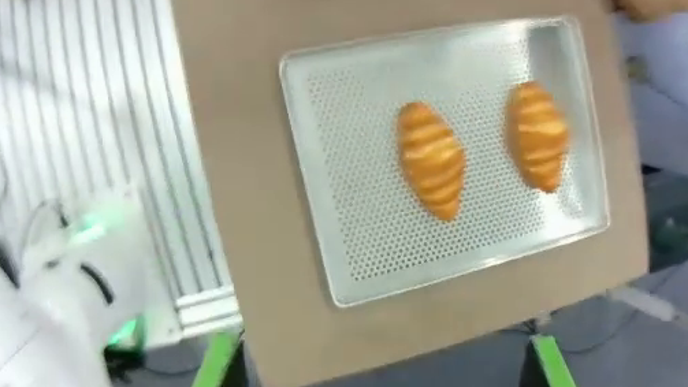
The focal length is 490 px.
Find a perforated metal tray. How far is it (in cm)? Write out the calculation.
Position in the image: (385, 248)
Edge pixels: (425, 32), (476, 270)
Size in pixels = sqrt((476 - 425)^2 + (270 - 32)^2) = 243 px
True size: about 30.7 cm
Depth = focal length * true size / size in pixels = 490 * 30.7 / 243 = 61.9 cm
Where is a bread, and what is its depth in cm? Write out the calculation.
Position in the image: (431, 155)
Edge pixels: (427, 105), (437, 216)
Size in pixels = sqrt((437 - 427)^2 + (216 - 105)^2) = 111 px
True size: about 13.0 cm
Depth = focal length * true size / size in pixels = 490 * 13.0 / 111 = 57.4 cm
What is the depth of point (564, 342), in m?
1.723
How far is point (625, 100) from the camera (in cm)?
66.8
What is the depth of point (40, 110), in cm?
59.9
